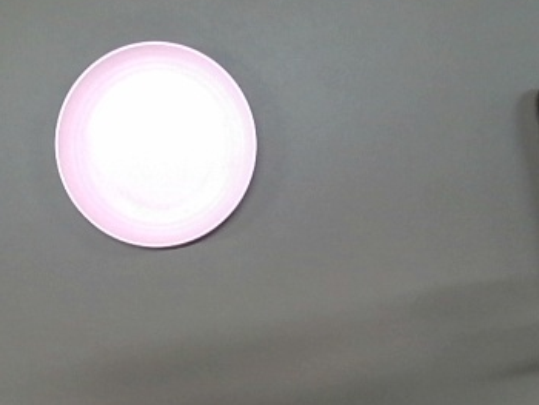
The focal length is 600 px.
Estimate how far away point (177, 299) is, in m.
0.628
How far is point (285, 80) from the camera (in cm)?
59.5
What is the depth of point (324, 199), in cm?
61.0
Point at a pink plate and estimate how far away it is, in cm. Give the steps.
Pixel: (154, 122)
Opposite edges: (84, 215), (227, 72)
Apparent size = √((227 − 84)² + (215 − 72)²) = 202 px
Physical size ≈ 19.9 cm
Distance = focal length × physical size / apparent size = 600 × 19.9 / 202 = 59.1 cm
